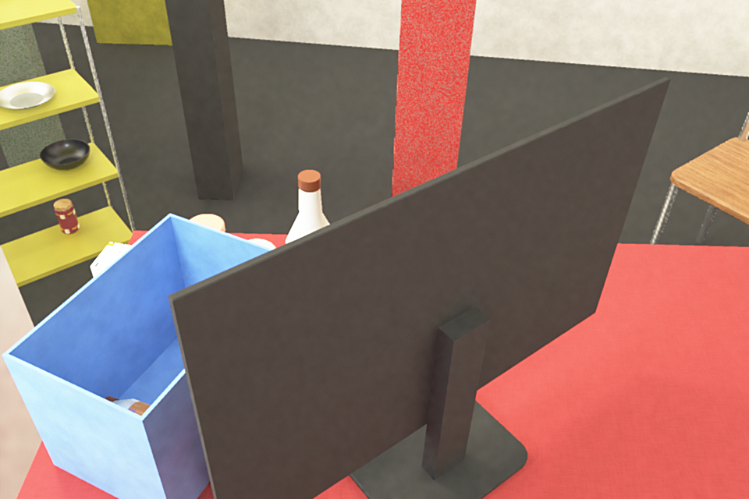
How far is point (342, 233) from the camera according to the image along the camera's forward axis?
584mm

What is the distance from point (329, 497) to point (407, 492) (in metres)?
0.102

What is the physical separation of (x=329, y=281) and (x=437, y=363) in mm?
243

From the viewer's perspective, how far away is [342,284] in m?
0.621

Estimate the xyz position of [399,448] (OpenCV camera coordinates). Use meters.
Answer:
(0.034, 0.273, 0.962)

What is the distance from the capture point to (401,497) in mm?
907

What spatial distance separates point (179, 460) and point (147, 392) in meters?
0.226

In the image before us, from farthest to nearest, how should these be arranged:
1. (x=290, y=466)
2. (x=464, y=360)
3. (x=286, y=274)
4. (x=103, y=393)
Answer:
(x=103, y=393) > (x=464, y=360) > (x=290, y=466) > (x=286, y=274)

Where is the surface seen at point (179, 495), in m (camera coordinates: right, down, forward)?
(-0.239, 0.302, 0.862)

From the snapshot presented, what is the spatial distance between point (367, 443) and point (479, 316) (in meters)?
0.197

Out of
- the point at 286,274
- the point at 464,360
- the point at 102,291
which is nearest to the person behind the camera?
the point at 286,274

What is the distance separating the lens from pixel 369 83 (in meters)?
3.694

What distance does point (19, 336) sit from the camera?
1458 mm

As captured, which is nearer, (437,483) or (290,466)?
(290,466)

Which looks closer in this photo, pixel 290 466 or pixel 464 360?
pixel 290 466

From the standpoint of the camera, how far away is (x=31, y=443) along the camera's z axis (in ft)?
4.992

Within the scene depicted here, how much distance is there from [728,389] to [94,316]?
0.926 metres

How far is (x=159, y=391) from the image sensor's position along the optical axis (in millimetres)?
1036

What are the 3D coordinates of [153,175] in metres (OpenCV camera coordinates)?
(-0.942, -0.314, 2.994)

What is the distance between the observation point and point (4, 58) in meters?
2.650

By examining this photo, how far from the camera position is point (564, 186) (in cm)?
77.8

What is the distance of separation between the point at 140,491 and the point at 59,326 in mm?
226

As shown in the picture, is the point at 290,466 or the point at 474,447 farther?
the point at 474,447
